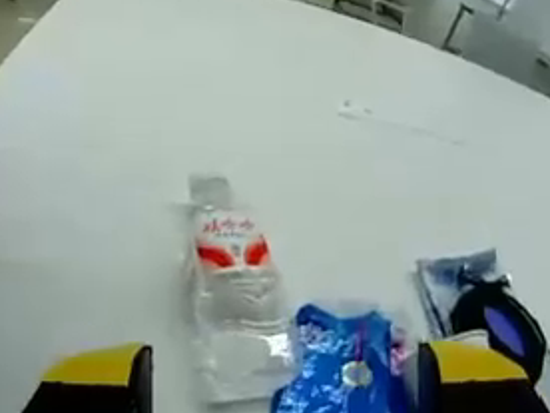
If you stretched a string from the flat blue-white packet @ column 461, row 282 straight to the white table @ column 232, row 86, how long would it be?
Best guess: 368 millimeters.

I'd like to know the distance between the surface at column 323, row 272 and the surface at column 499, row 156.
Just about 502 millimeters.

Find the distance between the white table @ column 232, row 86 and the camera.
Somewhere near 536 millimeters.

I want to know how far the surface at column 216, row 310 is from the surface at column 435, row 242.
Best guess: 255 millimeters.

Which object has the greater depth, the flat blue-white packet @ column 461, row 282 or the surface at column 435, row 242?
The surface at column 435, row 242 lies farther out.

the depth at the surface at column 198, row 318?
The depth is 278 millimeters.

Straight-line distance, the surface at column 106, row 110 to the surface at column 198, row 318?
Roughly 253 millimeters.

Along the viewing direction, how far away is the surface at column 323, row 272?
Approximately 346 millimeters.

